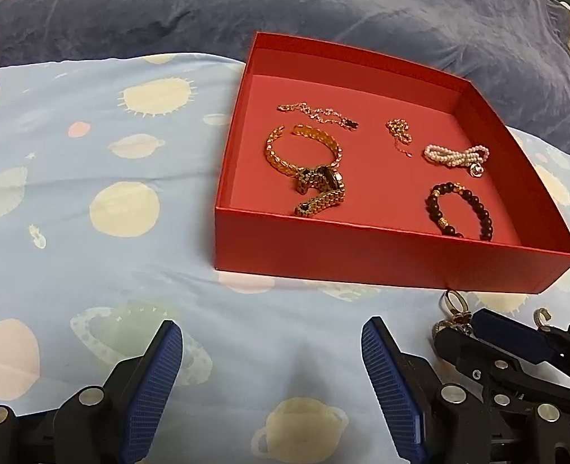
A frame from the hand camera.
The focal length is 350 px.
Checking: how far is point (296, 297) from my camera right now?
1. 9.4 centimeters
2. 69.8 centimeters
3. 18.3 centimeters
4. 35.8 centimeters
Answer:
3. 18.3 centimeters
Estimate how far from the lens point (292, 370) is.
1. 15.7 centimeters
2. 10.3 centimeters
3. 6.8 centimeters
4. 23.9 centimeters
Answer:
1. 15.7 centimeters
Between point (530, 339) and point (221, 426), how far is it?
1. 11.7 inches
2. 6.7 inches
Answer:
2. 6.7 inches
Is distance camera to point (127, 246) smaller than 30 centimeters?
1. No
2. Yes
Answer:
2. Yes
